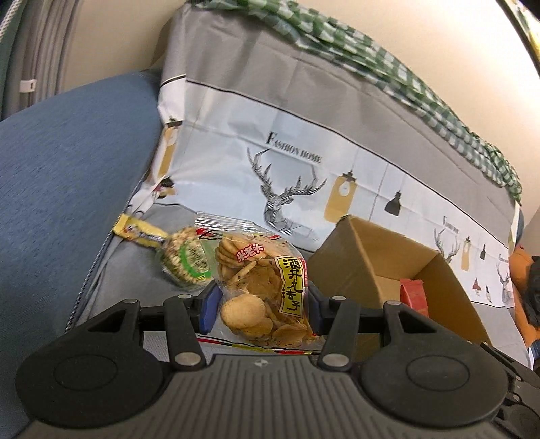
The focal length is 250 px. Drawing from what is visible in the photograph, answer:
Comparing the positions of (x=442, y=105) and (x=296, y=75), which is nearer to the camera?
(x=296, y=75)

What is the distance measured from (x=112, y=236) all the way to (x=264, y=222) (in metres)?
0.285

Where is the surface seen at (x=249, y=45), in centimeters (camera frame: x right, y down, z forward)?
(-2.7, -38.1, 42.8)

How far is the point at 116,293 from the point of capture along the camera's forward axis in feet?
0.838

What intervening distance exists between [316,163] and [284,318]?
47.3cm

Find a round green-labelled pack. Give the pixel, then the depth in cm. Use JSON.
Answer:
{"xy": [186, 260], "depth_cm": 29.5}

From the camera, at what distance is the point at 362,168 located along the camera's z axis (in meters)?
0.574

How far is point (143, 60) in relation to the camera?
0.551 m

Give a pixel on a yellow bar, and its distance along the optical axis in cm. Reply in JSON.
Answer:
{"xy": [140, 231], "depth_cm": 30.7}

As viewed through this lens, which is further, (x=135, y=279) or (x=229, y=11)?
(x=229, y=11)

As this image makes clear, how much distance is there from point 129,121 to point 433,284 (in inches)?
24.57

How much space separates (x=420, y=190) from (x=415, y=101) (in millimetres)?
257

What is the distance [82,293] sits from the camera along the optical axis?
0.677 feet

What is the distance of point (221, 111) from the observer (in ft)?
1.576

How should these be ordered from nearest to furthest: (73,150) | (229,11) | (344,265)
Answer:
(73,150) < (344,265) < (229,11)

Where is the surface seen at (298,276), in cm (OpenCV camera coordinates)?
(2.0, 2.8, 13.6)

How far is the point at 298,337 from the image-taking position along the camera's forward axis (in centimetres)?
13.1

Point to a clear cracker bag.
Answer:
(261, 286)

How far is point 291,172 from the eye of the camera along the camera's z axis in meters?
0.552

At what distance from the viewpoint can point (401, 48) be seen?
0.568 metres
